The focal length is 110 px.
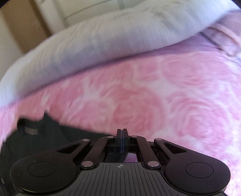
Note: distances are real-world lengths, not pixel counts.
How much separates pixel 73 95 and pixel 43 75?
0.169 meters

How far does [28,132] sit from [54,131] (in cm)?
16.1

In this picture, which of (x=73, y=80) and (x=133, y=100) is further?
(x=73, y=80)

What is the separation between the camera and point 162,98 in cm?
24.0

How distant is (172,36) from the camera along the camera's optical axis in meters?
0.303

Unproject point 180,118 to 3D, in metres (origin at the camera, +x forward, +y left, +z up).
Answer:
(0.202, -0.116, -0.025)

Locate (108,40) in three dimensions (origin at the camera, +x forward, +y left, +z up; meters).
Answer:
(0.314, 0.040, 0.206)

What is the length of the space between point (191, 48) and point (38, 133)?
61.1 cm

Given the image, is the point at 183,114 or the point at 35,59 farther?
the point at 35,59

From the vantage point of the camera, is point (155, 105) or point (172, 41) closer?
point (155, 105)

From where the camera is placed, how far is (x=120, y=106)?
260 millimetres

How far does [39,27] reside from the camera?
4.121ft

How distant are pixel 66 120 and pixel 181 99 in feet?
0.966

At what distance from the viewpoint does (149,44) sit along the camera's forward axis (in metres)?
0.319

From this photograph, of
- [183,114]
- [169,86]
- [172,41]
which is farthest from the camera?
[172,41]

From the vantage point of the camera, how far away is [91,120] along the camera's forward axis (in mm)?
260

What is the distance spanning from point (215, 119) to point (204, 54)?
257 millimetres

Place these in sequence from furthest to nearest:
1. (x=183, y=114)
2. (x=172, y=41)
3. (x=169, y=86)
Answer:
(x=172, y=41)
(x=169, y=86)
(x=183, y=114)

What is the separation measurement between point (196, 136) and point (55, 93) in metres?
0.454

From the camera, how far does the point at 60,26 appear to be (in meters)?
1.425

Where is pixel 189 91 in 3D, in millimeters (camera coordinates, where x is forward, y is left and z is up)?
(230, -160, 34)

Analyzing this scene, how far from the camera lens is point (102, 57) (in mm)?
343

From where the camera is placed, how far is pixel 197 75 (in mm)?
250
